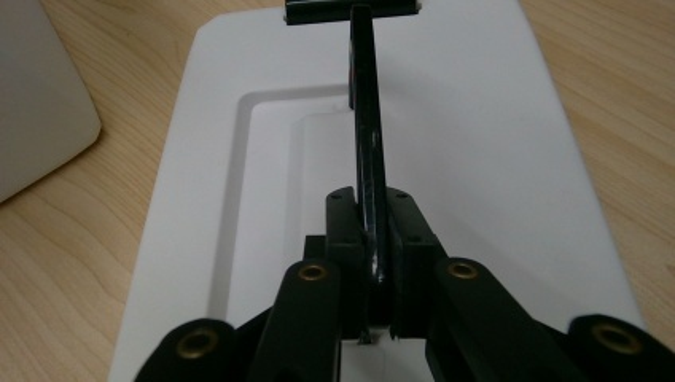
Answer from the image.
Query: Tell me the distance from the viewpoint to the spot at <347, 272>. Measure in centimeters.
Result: 7.6 centimetres
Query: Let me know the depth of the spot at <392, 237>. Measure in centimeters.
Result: 8.4 centimetres
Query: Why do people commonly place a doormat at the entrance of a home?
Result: It allows people to wipe dirt and moisture from their shoes before they enter.
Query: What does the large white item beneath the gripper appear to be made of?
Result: It appears to be made of smooth plastic.
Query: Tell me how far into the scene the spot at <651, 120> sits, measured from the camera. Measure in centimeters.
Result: 17.8 centimetres
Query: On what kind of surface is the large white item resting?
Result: It is resting on a light surface with a wood-grain pattern.
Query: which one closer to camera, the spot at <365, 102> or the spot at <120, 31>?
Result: the spot at <365, 102>
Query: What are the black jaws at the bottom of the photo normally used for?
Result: Grasping and holding objects
